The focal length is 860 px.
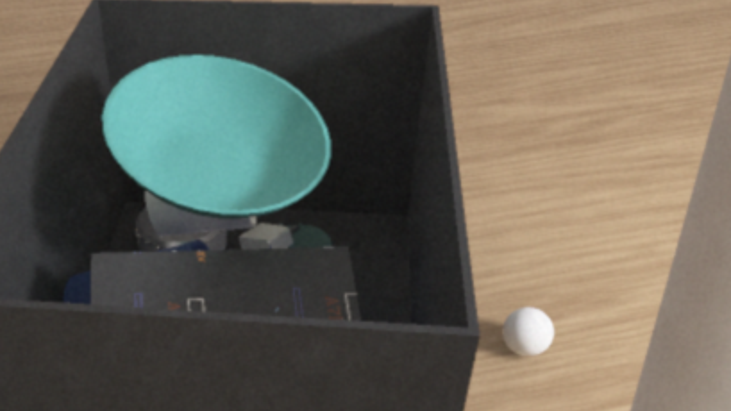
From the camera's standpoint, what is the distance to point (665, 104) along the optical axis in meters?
1.10

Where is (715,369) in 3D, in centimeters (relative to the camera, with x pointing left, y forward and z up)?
(-11.1, 29.2, -5.3)

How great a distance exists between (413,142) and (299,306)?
11.26 inches

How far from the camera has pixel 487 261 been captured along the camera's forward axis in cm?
83.9

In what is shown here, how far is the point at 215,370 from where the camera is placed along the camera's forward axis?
459 mm

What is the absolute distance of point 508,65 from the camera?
116.9 centimetres

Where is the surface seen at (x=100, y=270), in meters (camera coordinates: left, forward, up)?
(0.185, 0.585, -0.046)

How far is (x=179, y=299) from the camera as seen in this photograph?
22.95 inches

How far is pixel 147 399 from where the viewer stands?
18.64 inches

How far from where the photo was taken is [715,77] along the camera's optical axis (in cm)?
116.3

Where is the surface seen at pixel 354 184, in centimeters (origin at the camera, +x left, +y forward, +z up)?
(1.3, 86.6, 1.9)

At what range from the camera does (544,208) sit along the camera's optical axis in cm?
91.6

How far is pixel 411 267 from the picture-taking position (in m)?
0.80
